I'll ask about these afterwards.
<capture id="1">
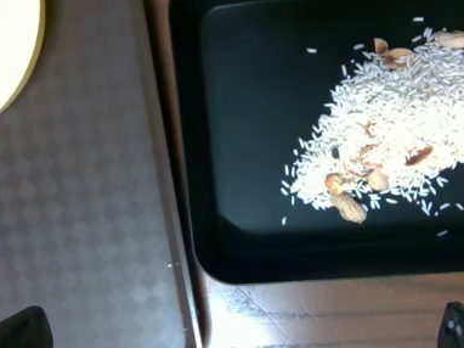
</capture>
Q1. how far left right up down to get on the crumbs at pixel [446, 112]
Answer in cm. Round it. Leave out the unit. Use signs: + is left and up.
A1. (-13, 2)

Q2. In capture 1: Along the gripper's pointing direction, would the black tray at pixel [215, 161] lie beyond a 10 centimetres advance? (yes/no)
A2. yes

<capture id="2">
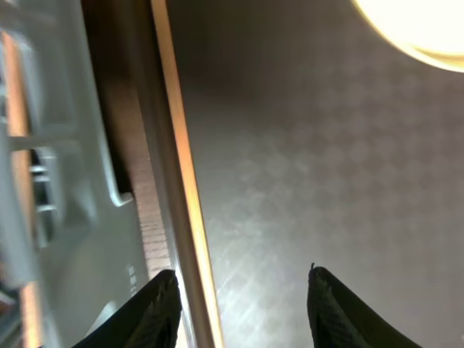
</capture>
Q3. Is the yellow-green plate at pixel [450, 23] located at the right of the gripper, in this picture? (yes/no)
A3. yes

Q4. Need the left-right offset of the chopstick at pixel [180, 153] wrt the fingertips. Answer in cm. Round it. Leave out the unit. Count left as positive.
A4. 3

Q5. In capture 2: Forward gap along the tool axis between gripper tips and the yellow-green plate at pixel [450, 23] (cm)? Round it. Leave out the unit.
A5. 14

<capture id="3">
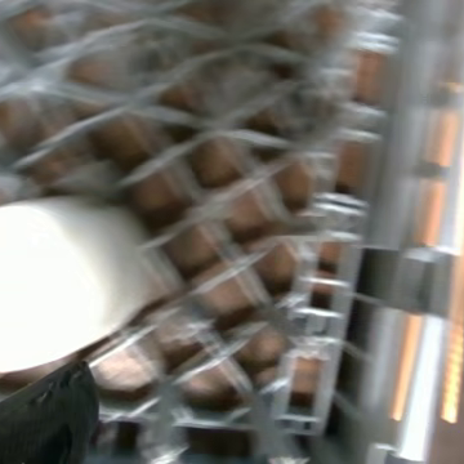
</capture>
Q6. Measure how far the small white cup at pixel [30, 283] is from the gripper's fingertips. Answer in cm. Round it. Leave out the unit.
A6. 10

